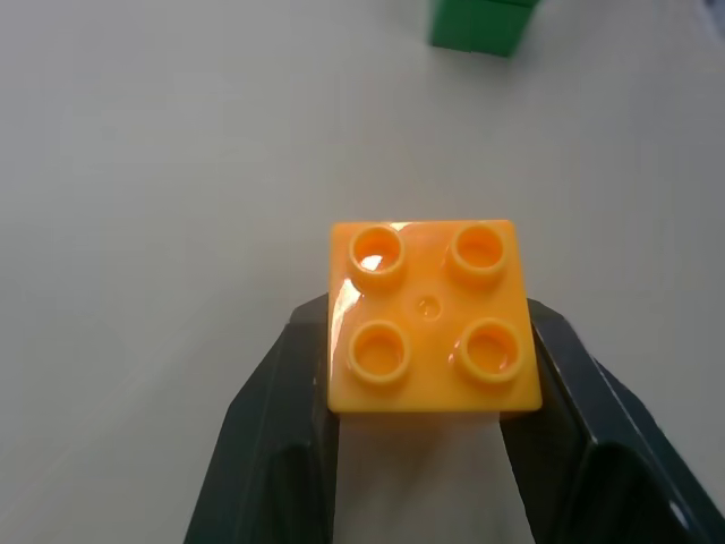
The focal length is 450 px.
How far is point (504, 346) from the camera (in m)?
0.071
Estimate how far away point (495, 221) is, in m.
0.078
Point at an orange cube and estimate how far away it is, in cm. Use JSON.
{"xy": [428, 322], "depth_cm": 7.3}
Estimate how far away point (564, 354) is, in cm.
7.1
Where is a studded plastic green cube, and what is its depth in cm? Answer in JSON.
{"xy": [467, 25], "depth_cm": 14.7}
